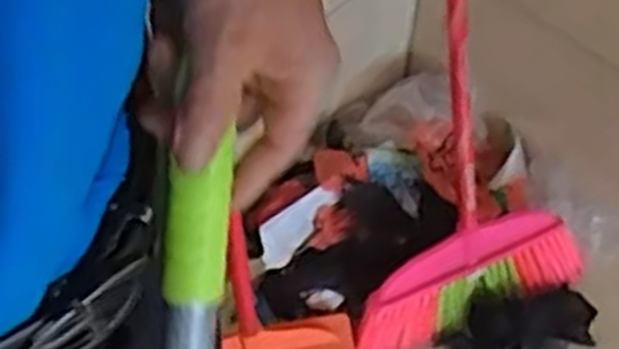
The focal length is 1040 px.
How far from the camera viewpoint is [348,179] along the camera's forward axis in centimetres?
133.8

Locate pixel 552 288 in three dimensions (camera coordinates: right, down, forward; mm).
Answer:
(307, 144, 1327)

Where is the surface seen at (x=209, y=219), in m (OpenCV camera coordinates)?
(-0.044, 0.020, 0.449)

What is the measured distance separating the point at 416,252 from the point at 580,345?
234mm

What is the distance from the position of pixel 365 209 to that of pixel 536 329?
26.3 centimetres

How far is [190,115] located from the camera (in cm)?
41.4

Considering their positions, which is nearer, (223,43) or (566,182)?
(223,43)

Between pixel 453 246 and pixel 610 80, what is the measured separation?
0.902ft

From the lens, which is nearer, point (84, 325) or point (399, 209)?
point (84, 325)

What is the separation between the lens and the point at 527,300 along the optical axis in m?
1.300

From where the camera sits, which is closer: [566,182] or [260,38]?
[260,38]

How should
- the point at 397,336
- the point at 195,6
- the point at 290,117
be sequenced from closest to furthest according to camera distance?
the point at 195,6
the point at 290,117
the point at 397,336

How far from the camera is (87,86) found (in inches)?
14.48

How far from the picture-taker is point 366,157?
136.7 cm

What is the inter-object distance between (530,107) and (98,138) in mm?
1065

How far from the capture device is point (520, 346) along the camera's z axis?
1.267 m

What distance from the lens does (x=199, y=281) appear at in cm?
45.3

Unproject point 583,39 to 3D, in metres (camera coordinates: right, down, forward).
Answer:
(0.330, -0.163, 1.262)

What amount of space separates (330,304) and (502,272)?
0.222 metres

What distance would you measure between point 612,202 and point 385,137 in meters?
0.304

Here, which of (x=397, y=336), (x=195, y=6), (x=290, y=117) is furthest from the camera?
(x=397, y=336)

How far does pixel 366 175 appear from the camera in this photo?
136.1 centimetres

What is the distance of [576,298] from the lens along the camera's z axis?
1.328 meters
